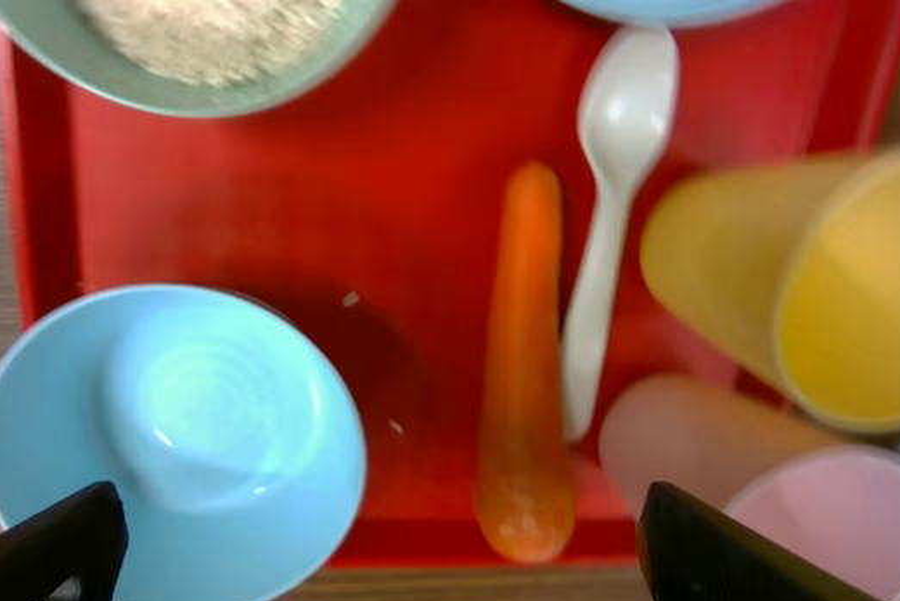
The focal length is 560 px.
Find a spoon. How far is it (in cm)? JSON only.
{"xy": [630, 97], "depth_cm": 19.5}
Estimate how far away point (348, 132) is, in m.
0.20
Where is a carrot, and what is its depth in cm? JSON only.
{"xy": [527, 501], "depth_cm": 20.5}
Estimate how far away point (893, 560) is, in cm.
17.4
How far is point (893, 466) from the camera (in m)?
0.16
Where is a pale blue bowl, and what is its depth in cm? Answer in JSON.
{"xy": [165, 392], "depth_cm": 21.6}
